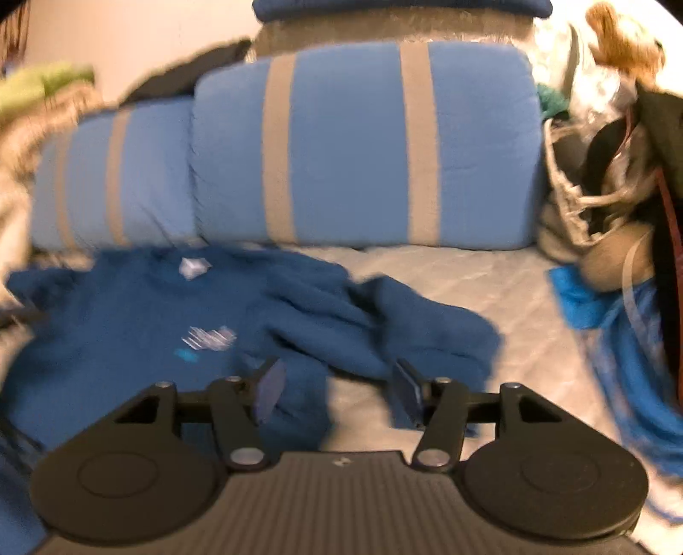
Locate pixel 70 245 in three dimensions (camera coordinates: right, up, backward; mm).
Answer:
(-660, 112, -573)

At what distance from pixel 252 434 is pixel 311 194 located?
429 millimetres

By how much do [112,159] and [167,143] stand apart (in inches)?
5.57

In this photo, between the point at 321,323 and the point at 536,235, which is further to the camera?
the point at 536,235

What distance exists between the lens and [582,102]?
0.31 metres

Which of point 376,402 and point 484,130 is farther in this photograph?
point 484,130

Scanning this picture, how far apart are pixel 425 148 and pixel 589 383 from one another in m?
0.35

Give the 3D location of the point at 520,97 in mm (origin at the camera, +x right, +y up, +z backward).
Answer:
(258, 277, -345)

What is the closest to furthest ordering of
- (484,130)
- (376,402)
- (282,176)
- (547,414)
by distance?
(547,414), (376,402), (484,130), (282,176)

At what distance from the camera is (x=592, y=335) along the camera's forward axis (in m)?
0.28

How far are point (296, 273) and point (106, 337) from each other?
0.28 m

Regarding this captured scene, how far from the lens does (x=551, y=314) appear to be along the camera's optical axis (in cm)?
32.0

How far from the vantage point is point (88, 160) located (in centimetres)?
49.4

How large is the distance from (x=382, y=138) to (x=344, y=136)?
0.178 ft

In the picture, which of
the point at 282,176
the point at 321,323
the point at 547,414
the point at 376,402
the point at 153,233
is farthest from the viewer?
the point at 153,233

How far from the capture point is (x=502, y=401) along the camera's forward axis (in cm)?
7.8

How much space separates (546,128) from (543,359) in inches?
13.25

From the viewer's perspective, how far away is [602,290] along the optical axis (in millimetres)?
299

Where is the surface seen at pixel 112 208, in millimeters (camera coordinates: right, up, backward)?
(-467, 169, -522)

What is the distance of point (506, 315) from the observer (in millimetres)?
331

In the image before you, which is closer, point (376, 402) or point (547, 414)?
point (547, 414)

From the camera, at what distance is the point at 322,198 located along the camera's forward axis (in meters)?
0.46

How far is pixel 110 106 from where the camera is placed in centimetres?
50.7
